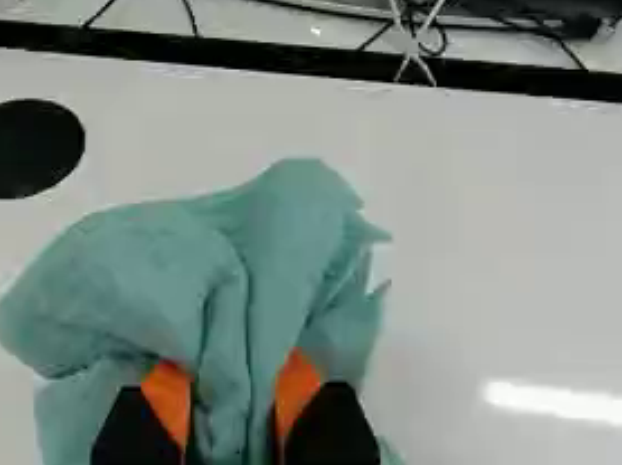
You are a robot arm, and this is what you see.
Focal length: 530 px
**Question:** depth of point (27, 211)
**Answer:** The camera is 0.30 m from point (27, 211).

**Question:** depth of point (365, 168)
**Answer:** The camera is 0.36 m from point (365, 168).

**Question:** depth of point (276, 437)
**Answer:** The camera is 0.13 m from point (276, 437).

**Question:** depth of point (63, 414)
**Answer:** The camera is 0.15 m from point (63, 414).

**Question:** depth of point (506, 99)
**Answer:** The camera is 0.41 m from point (506, 99).

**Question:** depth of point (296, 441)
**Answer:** The camera is 0.12 m from point (296, 441).

